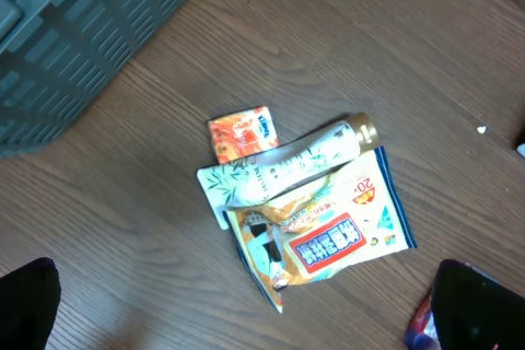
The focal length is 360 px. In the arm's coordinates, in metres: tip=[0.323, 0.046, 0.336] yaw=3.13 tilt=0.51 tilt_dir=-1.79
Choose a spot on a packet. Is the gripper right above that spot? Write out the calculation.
Packet: at (333, 224)
Spot straight below the gripper: (207, 192)
Error right in the picture ≈ 0.146 m
Error up in the picture ≈ -0.035 m
Picture right, in the arm's axes = (cos(yaw), sin(yaw)) = (cos(3.13), sin(3.13)) = (-1.000, 0.012)
Picture up, in the arm's axes = (-sin(yaw), cos(yaw)) = (-0.012, -1.000)
Move = error right · picture right + error up · picture up = 0.146 · (-1.000, 0.012) + (-0.035) · (-0.012, -1.000) = (-0.146, 0.037) m
New position = tip + move = (0.323, 0.046) + (-0.146, 0.037) = (0.177, 0.083) m
Distance to move = √((-0.146)² + 0.037²) = 0.151 m
Lined up (within 0.02 m)? 0.151 ≥ 0.02, so no
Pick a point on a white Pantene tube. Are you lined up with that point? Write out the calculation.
White Pantene tube: at (247, 181)
Spot straight below the gripper: (207, 192)
Error right in the picture ≈ 0.045 m
Error up in the picture ≈ 0.016 m
Picture right, in the arm's axes = (cos(yaw), sin(yaw)) = (cos(3.13), sin(3.13)) = (-1.000, 0.012)
Picture up, in the arm's axes = (-sin(yaw), cos(yaw)) = (-0.012, -1.000)
Move = error right · picture right + error up · picture up = 0.045 · (-1.000, 0.012) + 0.016 · (-0.012, -1.000) = (-0.045, -0.015) m
New position = tip + move = (0.323, 0.046) + (-0.045, -0.015) = (0.278, 0.031) m
Distance to move = √((-0.045)² + (-0.015)²) = 0.047 m
Lined up (within 0.02 m)? 0.047 ≥ 0.02, so no
